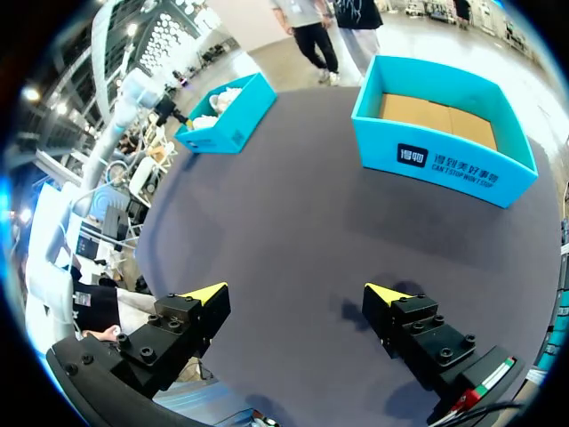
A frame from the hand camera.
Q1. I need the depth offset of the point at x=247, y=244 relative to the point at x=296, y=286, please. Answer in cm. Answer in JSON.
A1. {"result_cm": 8.4}

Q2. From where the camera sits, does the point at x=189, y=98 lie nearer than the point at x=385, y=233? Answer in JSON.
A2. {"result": false}

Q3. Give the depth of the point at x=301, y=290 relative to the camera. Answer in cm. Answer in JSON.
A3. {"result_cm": 34.7}

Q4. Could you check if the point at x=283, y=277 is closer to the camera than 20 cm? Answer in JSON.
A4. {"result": false}

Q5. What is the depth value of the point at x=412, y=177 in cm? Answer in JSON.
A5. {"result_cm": 32.6}

